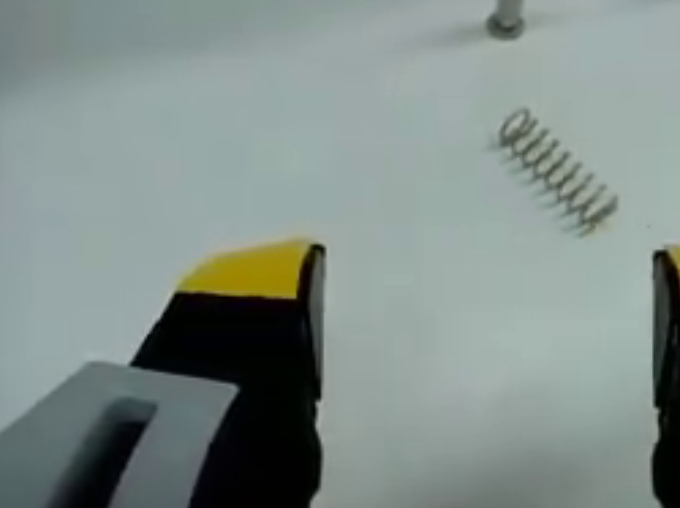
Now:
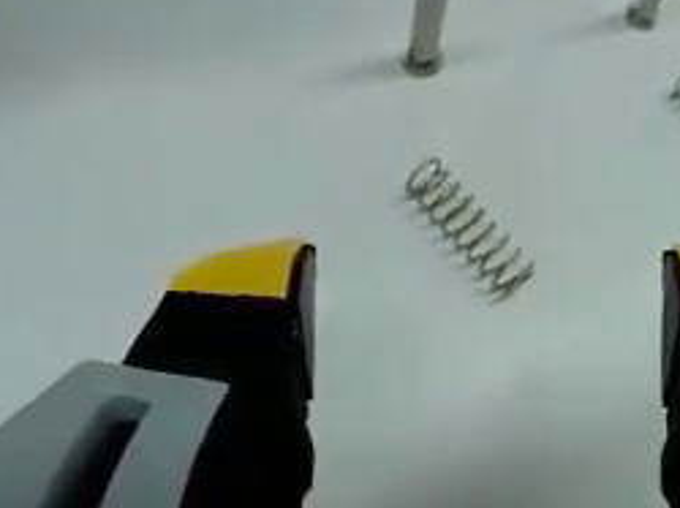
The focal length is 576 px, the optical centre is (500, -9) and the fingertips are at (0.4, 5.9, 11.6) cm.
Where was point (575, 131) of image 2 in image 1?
[642, 85]
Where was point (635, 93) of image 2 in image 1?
out of view
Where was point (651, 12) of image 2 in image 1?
out of view
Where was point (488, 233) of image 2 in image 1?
[575, 173]
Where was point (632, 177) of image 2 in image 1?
out of view
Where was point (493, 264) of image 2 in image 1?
[580, 201]
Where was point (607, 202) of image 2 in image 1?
[674, 146]
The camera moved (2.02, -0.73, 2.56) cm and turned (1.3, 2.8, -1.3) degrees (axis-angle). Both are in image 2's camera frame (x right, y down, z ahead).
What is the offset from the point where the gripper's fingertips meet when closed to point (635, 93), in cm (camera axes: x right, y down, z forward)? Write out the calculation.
Match in image 1: out of view, so can't triangulate
Depth by eye ≈ 24.9 cm
Right of the camera ≈ 6.0 cm
Down from the camera ≈ 4.6 cm
From the fingertips = (right, down, depth) - fingertips = (6.0, 4.6, 24.9) - (0.4, 5.9, 11.6) = (5.6, -1.3, 13.3) cm
Would the fingertips close on that exact spot? no
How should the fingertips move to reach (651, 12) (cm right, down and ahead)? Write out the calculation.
Match in image 1: out of view, so can't triangulate
Depth by eye ≈ 28.1 cm
Right of the camera ≈ 7.6 cm
Down from the camera ≈ 1.0 cm
From the fingertips = (right, down, depth) - fingertips = (7.6, 1.0, 28.1) - (0.4, 5.9, 11.6) = (7.2, -4.9, 16.5) cm
Would the fingertips close on that exact spot? no
